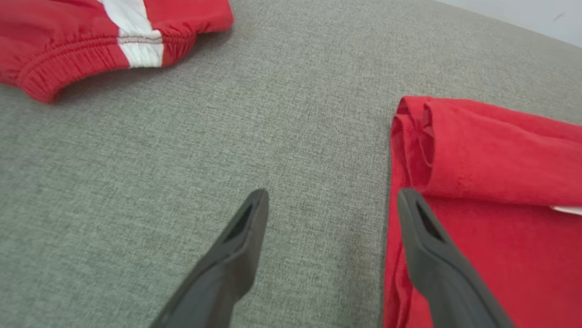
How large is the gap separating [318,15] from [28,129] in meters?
0.195

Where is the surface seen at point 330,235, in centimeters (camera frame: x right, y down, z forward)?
(1.7, 3.1, 13.9)

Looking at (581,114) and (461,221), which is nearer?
(461,221)

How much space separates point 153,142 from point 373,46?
6.21 inches

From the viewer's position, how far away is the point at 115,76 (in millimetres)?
179

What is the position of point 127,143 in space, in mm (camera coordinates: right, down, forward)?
(-75, -9, 157)

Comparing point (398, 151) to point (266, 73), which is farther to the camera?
point (266, 73)

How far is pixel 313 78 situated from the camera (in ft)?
0.637

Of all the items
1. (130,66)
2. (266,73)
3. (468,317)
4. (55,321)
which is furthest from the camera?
(266,73)

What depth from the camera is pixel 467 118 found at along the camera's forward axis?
14.2 cm

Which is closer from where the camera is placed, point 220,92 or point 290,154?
point 290,154

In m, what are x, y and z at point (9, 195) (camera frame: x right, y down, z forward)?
(-0.114, 0.013, 0.139)

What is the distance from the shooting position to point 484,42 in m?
0.264

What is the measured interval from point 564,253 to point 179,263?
170 mm

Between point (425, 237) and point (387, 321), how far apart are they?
5.6 centimetres

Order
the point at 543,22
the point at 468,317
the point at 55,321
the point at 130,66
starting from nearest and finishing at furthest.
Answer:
the point at 468,317
the point at 55,321
the point at 130,66
the point at 543,22

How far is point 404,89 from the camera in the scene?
19.8cm

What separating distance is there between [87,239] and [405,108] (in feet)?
0.511

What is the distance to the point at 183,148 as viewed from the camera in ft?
0.516

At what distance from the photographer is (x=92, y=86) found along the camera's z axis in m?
0.174

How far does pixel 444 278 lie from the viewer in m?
0.070

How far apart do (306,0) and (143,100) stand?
0.165 metres

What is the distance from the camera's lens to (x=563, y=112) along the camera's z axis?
0.205m
